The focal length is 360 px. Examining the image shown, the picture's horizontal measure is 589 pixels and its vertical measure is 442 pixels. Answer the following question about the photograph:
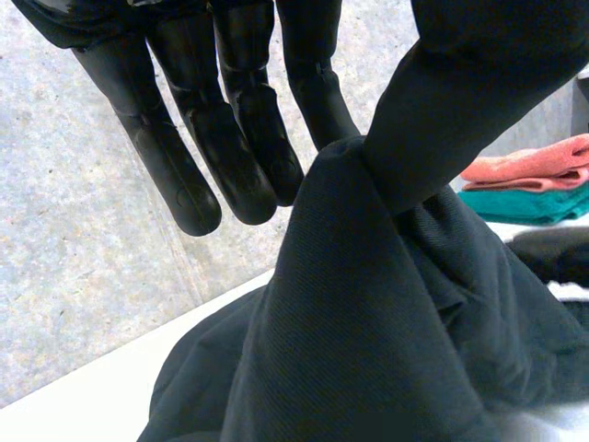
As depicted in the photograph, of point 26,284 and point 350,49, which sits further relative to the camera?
point 350,49

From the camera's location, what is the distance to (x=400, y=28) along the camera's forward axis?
92.4 cm

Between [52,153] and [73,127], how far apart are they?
5.2 centimetres

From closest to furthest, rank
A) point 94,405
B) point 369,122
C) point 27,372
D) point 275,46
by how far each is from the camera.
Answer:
point 94,405 → point 27,372 → point 275,46 → point 369,122

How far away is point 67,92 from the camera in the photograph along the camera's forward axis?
1.873 feet

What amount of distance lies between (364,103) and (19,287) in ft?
2.579

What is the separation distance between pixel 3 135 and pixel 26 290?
0.238m

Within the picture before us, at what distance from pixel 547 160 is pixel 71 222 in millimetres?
753

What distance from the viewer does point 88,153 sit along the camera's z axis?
592 mm

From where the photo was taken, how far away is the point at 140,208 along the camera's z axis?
25.12 inches

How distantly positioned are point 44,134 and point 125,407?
0.425 meters

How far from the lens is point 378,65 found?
2.936 feet

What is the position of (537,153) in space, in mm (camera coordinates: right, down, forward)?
(378, -110, 558)

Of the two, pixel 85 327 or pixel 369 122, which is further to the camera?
pixel 369 122

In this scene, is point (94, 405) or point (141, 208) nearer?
point (94, 405)

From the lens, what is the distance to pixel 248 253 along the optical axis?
750 mm

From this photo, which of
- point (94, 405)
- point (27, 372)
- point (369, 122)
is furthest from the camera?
point (369, 122)

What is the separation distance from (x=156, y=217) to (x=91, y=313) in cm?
19.4

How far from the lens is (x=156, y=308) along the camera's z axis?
0.664 meters

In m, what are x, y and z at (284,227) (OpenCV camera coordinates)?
(-0.023, 0.008, 0.791)

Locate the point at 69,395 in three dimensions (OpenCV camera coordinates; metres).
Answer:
(-0.333, 0.253, 0.528)

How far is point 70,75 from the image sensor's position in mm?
571

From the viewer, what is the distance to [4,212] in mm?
540
